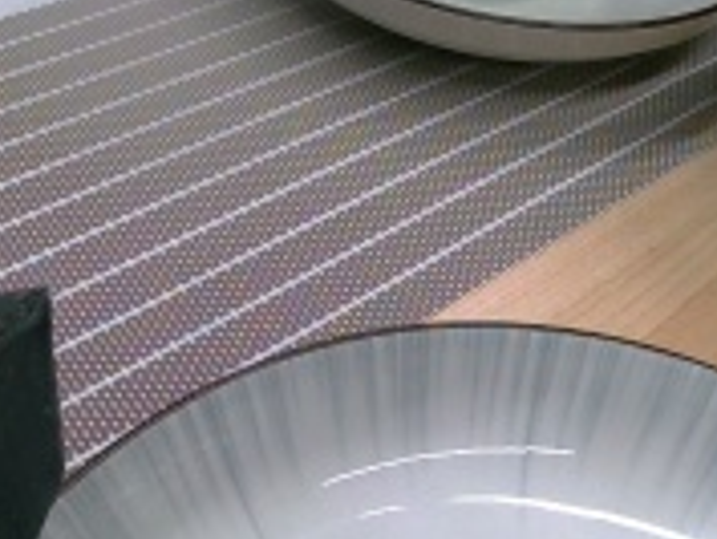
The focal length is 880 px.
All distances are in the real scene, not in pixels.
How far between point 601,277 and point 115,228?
11.8 cm

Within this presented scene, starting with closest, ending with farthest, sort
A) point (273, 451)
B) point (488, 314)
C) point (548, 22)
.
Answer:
1. point (273, 451)
2. point (488, 314)
3. point (548, 22)

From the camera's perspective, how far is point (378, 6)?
0.241 meters

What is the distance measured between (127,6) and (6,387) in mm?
205

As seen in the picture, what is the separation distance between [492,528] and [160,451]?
0.209 ft

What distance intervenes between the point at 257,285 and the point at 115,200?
0.043 m

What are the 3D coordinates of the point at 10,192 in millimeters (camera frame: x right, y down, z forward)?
(-84, -19, 209)

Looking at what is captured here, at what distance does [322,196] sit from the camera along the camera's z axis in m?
0.223

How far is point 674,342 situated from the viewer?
0.208 m

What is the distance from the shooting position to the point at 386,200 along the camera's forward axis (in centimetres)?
22.5

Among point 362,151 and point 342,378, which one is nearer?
point 342,378

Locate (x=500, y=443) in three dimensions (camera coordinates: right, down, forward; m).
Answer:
(0.025, 0.031, 0.159)

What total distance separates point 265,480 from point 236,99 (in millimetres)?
128

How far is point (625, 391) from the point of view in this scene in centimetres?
15.6

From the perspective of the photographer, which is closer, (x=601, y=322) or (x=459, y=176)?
(x=601, y=322)

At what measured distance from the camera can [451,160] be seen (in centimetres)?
23.9

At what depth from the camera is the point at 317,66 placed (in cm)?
25.7

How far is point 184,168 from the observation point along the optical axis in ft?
0.731

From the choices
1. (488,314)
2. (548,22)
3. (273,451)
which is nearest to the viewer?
(273,451)

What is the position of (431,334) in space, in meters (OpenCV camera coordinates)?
(0.012, 0.011, 0.151)

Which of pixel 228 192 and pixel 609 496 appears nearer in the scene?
pixel 609 496

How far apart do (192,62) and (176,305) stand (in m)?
0.087

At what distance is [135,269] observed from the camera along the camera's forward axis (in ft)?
0.655
